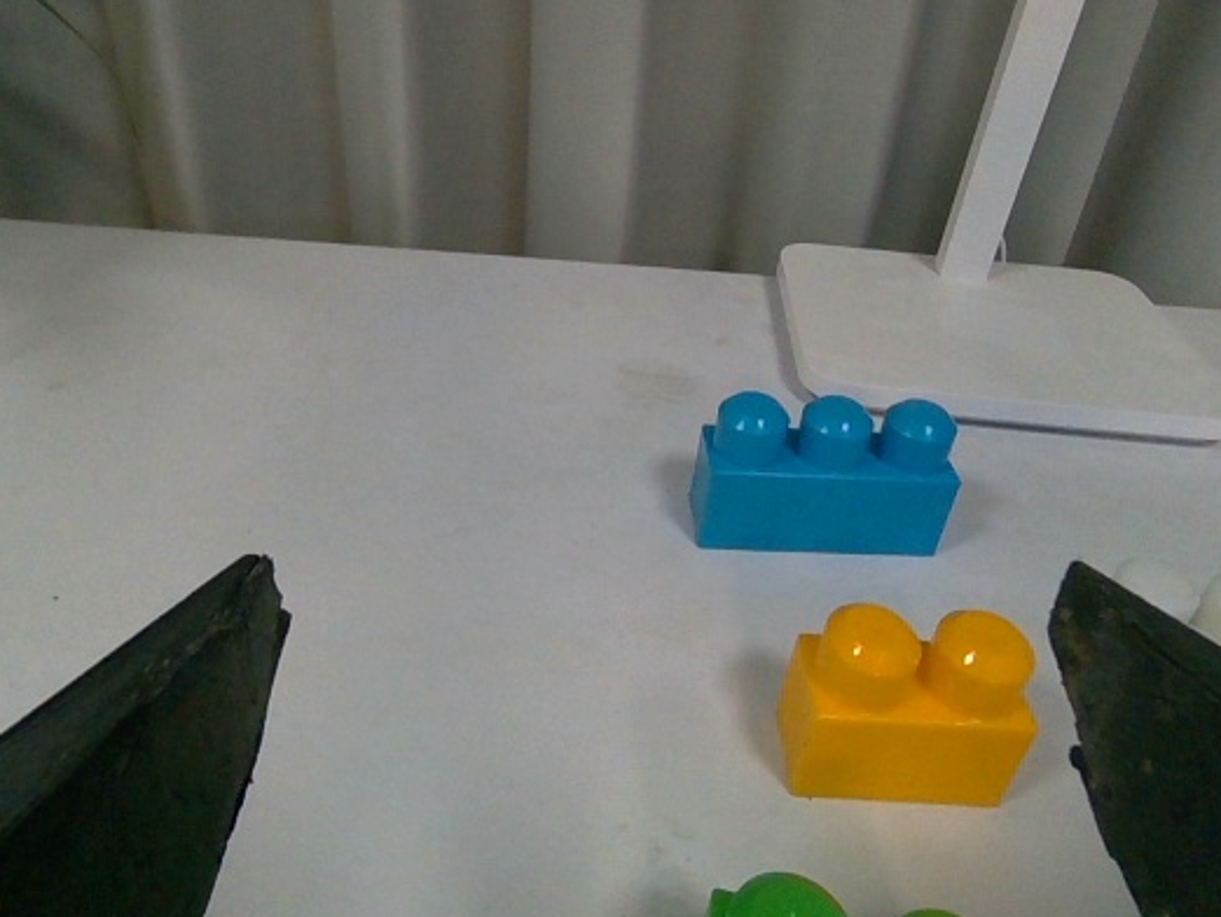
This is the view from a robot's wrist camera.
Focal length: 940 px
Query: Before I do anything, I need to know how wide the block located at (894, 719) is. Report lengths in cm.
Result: 6.8 centimetres
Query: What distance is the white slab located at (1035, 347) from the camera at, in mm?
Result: 488 millimetres
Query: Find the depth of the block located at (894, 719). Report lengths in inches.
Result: 10.1 inches
